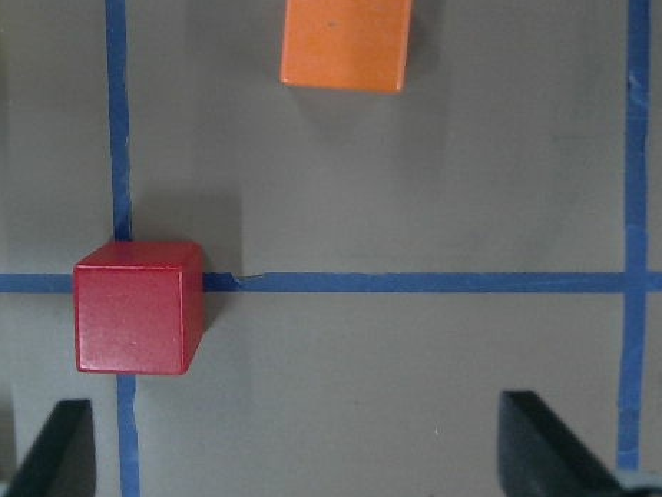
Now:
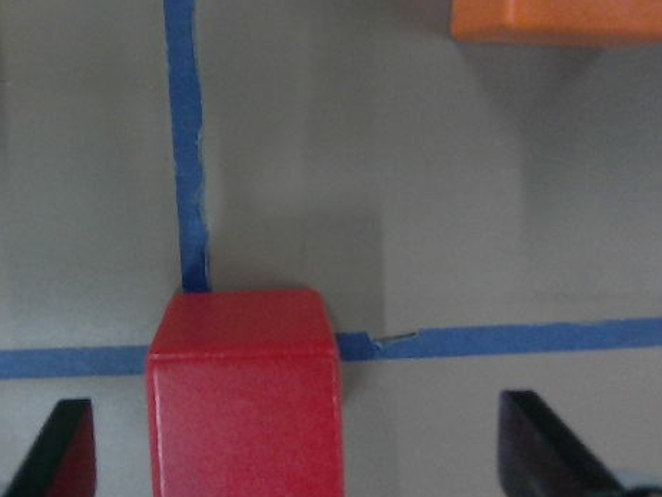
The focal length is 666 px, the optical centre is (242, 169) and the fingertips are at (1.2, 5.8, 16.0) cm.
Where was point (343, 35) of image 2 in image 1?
[217, 79]
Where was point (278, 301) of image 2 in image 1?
[171, 246]
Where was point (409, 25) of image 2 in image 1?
[258, 74]
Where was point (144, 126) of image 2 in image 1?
[92, 133]
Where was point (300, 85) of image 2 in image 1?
[190, 110]
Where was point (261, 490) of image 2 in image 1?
[137, 353]
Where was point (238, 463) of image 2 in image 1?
[125, 335]
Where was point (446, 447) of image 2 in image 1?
[282, 352]
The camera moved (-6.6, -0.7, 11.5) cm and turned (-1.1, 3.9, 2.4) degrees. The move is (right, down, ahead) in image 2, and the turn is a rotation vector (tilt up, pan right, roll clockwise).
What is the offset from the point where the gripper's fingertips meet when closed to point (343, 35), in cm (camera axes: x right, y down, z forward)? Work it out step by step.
In image 1: (217, 79)
Lens distortion: small
With the camera's turn undone = (217, 79) rotated by (1.1, -3.9, -2.4) degrees = (167, 68)
Shift in x = 167 - 343 = -176 px
Pixels from centre = 167 - 242 = -75 px
Depth = (focal length · move right - pixels from centre · move ahead) / shift = (666 · (-6.6) - (-75) · 11.5) / (-176) = (-4395.6 - (-862.5)) / (-176) = -3533.1 / (-176) = 20.1 cm
Right of the camera = (x - centre x) · depth / focal length = (343 - 242) · 20.1 / 666 = 3.0 cm
Down from the camera = (y - centre y) · depth / focal length = (35 - 169) · 20.1 / 666 = -4.0 cm
From the fingertips = (right, down, depth) - fingertips = (3.0, -4.0, 20.1) - (1.2, 5.8, 16.0) = (1.8, -9.8, 4.1) cm
Is that point where the fingertips would close? no
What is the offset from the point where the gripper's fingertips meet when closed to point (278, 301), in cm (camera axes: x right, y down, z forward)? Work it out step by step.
In image 1: (171, 246)
Lens distortion: small
With the camera's turn undone = (171, 246) rotated by (1.1, -3.9, -2.4) degrees = (128, 238)
Shift in x = 128 - 278 = -150 px
Pixels from centre = 128 - 242 = -114 px
Depth = (focal length · move right - pixels from centre · move ahead) / shift = (666 · (-6.6) - (-114) · 11.5) / (-150) = (-4395.6 - (-1311)) / (-150) = -3084.6 / (-150) = 20.6 cm
Right of the camera = (x - centre x) · depth / focal length = (278 - 242) · 20.6 / 666 = 1.1 cm
Down from the camera = (y - centre y) · depth / focal length = (301 - 169) · 20.6 / 666 = 4.1 cm
From the fingertips = (right, down, depth) - fingertips = (1.1, 4.1, 20.6) - (1.2, 5.8, 16.0) = (-0.1, -1.7, 4.6) cm
Is that point where the fingertips would close? no
